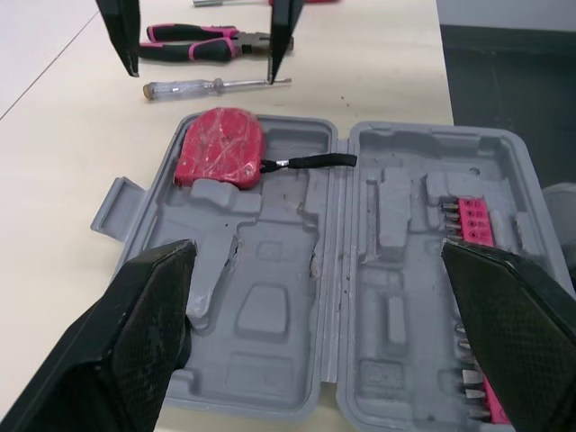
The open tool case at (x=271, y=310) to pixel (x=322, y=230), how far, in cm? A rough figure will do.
6 cm.

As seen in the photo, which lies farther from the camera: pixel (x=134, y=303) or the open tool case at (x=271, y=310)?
The open tool case at (x=271, y=310).

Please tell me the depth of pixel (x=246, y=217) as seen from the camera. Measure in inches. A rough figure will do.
9 in.

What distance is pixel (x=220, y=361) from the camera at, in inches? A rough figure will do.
7 in.

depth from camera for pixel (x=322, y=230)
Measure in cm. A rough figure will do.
21 cm.

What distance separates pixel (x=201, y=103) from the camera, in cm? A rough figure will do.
31 cm.

